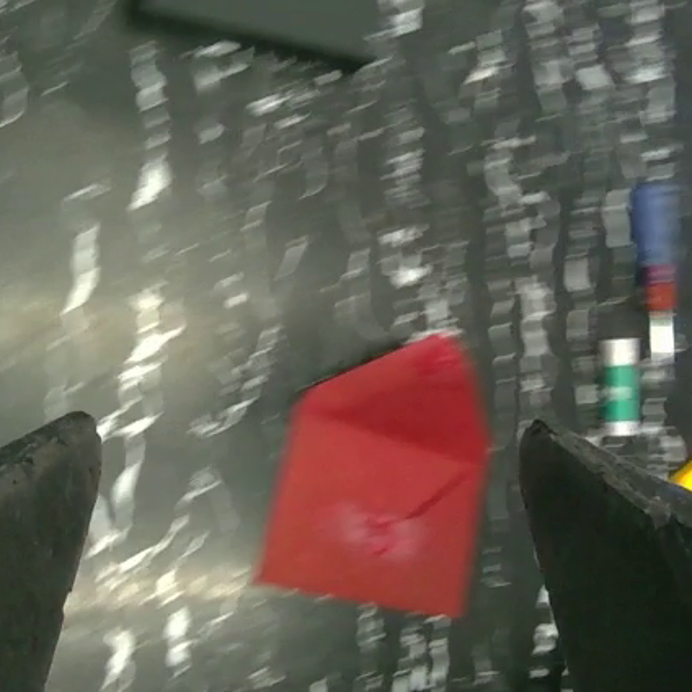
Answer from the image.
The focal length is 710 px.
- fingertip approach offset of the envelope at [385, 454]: 16.9 centimeters
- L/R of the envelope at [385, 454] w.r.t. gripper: right
